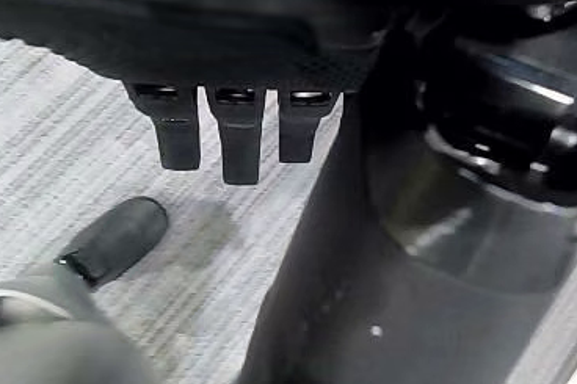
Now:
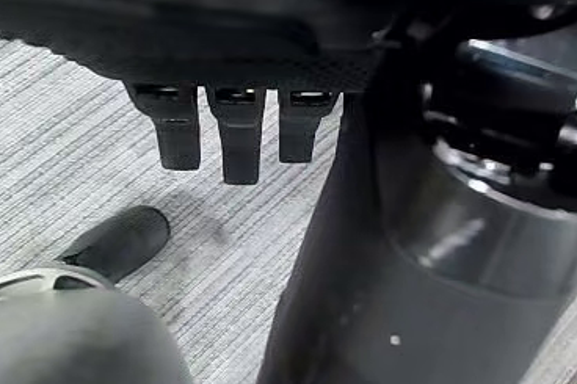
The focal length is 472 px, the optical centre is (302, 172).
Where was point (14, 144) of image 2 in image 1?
[0, 149]
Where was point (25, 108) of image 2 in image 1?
[6, 111]
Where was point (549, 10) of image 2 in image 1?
on the gripper
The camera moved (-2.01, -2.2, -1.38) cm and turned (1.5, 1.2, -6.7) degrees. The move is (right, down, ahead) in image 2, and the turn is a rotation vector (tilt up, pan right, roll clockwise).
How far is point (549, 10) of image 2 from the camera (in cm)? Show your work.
In image 1: it moves with the camera, so can't triangulate
Estimated depth ≈ 5.6 cm
